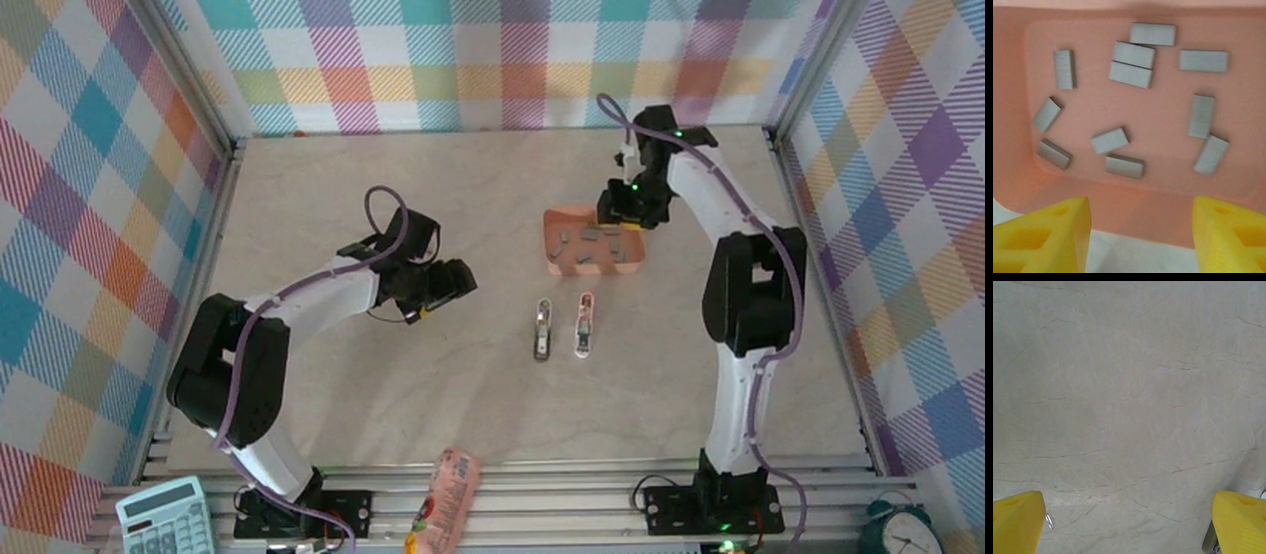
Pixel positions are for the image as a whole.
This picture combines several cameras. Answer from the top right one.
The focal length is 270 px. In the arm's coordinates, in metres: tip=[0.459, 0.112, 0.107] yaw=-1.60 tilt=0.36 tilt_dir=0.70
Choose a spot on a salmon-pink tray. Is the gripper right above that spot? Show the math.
Salmon-pink tray: pixel (995, 115)
Spot straight below the gripper: (1171, 137)
Offset right in the picture: about -0.111 m
Offset up in the picture: about 0.017 m
Picture right, in the arm's axes = (cos(yaw), sin(yaw)) = (cos(-1.60), sin(-1.60)) = (-0.029, -1.000)
Picture up, in the arm's axes = (-sin(yaw), cos(yaw)) = (1.000, -0.029)
Move = offset right * picture right + offset up * picture up = -0.111 * (-0.029, -1.000) + 0.017 * (1.000, -0.029) = (0.020, 0.111) m
New position = tip + move = (0.459, 0.112) + (0.020, 0.111) = (0.479, 0.223) m
Length of the move = sqrt(0.020^2 + 0.111^2) = 0.113 m
Lined up (within 0.02 m)? 0.113 >= 0.02, so no
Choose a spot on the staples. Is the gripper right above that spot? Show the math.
Staples: pixel (1130, 74)
Spot straight below the gripper: (1171, 137)
Offset right in the picture: about -0.025 m
Offset up in the picture: about 0.041 m
Picture right, in the arm's axes = (cos(yaw), sin(yaw)) = (cos(-1.60), sin(-1.60)) = (-0.029, -1.000)
Picture up, in the arm's axes = (-sin(yaw), cos(yaw)) = (1.000, -0.029)
Move = offset right * picture right + offset up * picture up = -0.025 * (-0.029, -1.000) + 0.041 * (1.000, -0.029) = (0.042, 0.024) m
New position = tip + move = (0.459, 0.112) + (0.042, 0.024) = (0.501, 0.136) m
Length of the move = sqrt(0.042^2 + 0.024^2) = 0.048 m
Lined up (within 0.02 m)? 0.048 >= 0.02, so no
